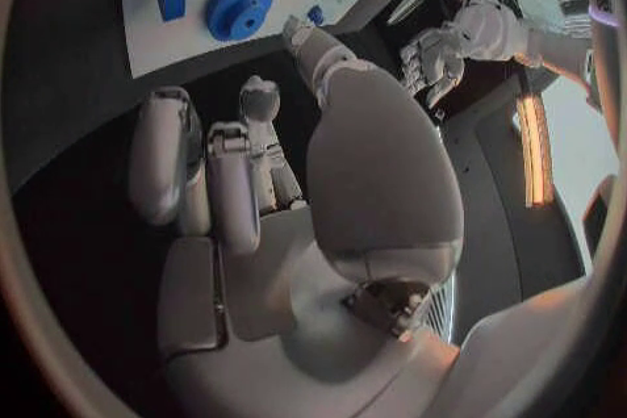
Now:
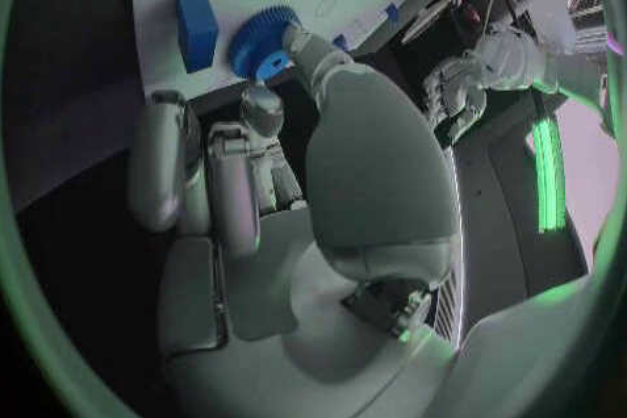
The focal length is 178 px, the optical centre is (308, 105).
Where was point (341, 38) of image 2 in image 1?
[316, 9]
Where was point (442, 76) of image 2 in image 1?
[420, 46]
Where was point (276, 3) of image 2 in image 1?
out of view
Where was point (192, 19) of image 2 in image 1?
out of view
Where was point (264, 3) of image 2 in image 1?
out of view
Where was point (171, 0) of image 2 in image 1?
out of view
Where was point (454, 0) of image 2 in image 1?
out of view
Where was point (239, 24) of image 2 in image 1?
out of view
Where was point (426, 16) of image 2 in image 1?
out of view
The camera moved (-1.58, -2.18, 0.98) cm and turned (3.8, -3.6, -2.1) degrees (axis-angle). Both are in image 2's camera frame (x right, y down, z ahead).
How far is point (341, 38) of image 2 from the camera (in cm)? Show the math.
In image 1: (316, 9)
Lens distortion: too large to triangulate
Depth by eye ≈ 25.2 cm
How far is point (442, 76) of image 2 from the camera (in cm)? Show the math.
In image 1: (420, 46)
Lens distortion: too large to triangulate
Depth by eye ≈ 27.2 cm
